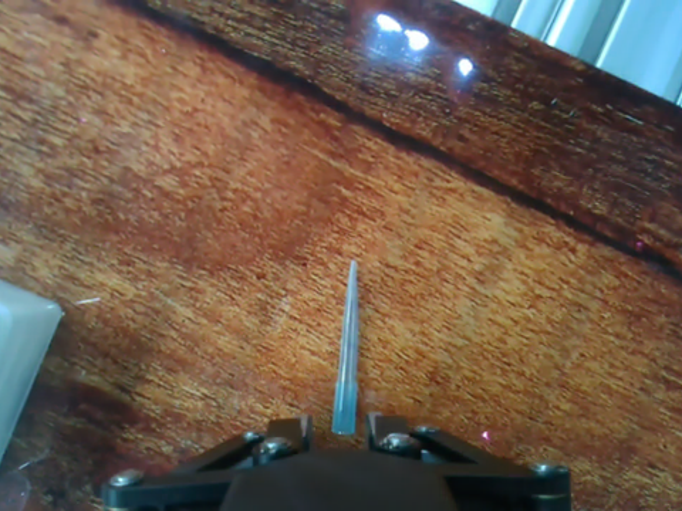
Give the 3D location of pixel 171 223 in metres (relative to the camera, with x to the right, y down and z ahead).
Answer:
(-0.071, -0.013, 0.269)

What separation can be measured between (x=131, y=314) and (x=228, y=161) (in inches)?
2.96

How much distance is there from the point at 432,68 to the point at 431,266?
83 millimetres

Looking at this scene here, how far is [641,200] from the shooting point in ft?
0.872

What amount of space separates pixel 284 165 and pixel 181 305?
2.86 inches

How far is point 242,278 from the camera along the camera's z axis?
10.54 inches

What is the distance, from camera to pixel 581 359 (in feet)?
0.870

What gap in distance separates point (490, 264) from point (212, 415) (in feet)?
0.430

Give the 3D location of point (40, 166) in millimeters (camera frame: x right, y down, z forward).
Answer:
(-125, -37, 270)

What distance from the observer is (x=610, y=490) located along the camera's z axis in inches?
10.40

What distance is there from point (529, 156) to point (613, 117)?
3.9cm

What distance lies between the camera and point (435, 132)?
267 millimetres

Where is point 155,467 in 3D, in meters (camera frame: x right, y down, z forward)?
(-0.076, 0.087, 0.267)

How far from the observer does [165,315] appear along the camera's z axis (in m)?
0.268

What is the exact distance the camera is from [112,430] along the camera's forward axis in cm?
26.8

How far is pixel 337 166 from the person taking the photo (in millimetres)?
268

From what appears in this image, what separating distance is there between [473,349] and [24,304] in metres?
0.177

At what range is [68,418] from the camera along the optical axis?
0.879 ft
